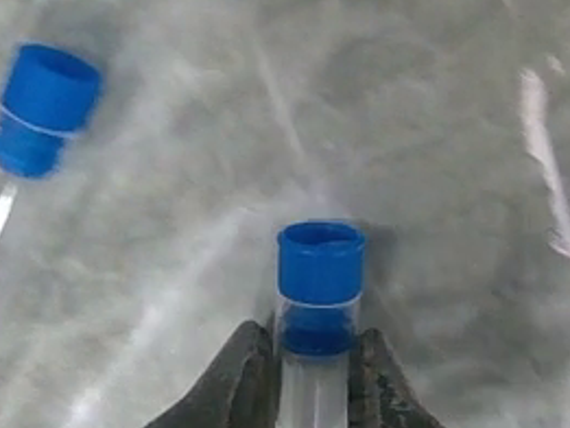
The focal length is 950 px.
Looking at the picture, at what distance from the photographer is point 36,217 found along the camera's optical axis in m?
0.152

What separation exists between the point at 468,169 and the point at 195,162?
0.042 meters

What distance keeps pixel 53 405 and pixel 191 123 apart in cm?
5.5

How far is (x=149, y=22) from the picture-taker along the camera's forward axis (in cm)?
14.1

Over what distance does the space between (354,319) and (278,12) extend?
4.9 centimetres

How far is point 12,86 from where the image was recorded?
13.7 cm

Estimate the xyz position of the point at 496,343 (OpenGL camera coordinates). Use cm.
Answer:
(3.4, -2.1, -15.0)

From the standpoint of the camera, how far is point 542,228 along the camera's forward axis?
5.64 inches

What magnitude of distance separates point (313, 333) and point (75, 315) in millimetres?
41

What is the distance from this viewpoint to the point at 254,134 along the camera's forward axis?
144 mm

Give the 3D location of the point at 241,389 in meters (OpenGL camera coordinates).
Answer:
(-0.005, -0.021, -0.111)

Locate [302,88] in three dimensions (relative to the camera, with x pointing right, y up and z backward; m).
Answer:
(0.003, 0.019, -0.141)

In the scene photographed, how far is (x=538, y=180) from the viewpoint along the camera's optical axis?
141mm

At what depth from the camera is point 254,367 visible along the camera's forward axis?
121 mm

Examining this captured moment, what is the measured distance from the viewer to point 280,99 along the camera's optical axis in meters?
0.142

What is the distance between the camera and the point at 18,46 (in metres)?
0.144
